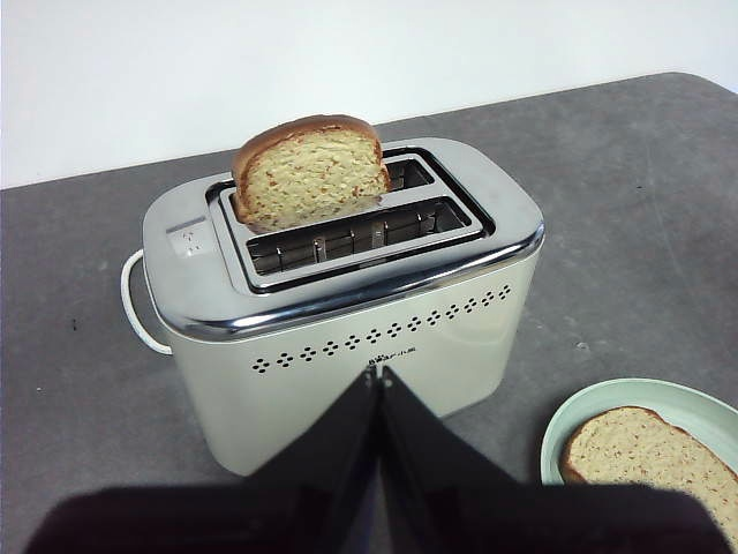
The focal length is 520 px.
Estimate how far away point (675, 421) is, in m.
0.439
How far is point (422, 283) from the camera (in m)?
0.302
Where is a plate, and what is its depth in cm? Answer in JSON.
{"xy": [687, 409], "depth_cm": 44.6}
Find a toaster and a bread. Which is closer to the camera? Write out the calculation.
Toaster: pixel (411, 283), depth ≈ 30.0 cm
Bread: pixel (314, 167), depth ≈ 34.4 cm
Comparison: 30.0 < 34.4
Closer: toaster
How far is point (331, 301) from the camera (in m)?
0.288
